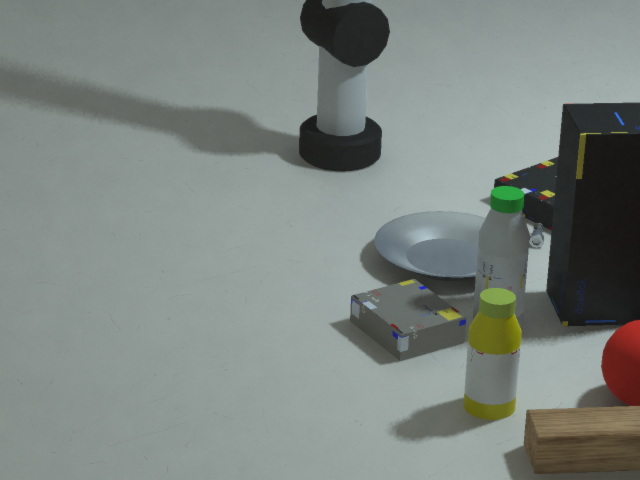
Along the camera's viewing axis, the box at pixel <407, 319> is 1.8 metres out.
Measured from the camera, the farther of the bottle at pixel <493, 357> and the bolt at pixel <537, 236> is the bolt.
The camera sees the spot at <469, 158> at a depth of 2.2 metres.
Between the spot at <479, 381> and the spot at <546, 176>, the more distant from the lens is the spot at <546, 176>.
